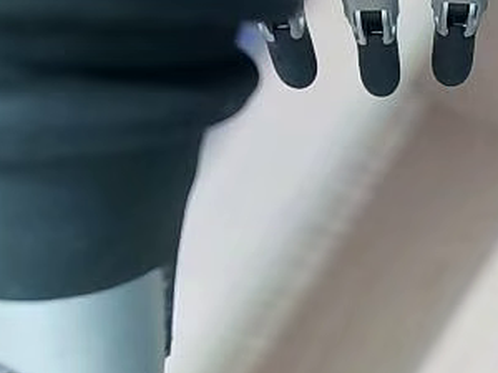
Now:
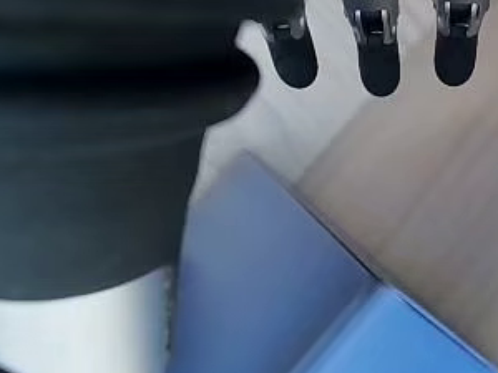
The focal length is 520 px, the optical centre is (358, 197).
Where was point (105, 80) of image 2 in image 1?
on the gripper
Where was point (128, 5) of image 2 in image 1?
on the gripper
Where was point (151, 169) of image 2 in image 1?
on the gripper
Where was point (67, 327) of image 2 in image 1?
on the gripper
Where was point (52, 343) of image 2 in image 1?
on the gripper
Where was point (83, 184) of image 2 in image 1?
on the gripper
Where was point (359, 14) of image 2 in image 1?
on the gripper
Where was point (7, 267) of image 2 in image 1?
on the gripper
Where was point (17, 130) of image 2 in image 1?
on the gripper
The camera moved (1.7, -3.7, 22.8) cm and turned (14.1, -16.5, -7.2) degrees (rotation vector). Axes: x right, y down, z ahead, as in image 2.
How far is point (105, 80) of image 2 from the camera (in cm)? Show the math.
Match in image 1: it moves with the camera, so can't triangulate
Estimated depth ≈ 4.6 cm
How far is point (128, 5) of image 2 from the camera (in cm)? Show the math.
Match in image 1: it moves with the camera, so can't triangulate
Estimated depth ≈ 4.4 cm
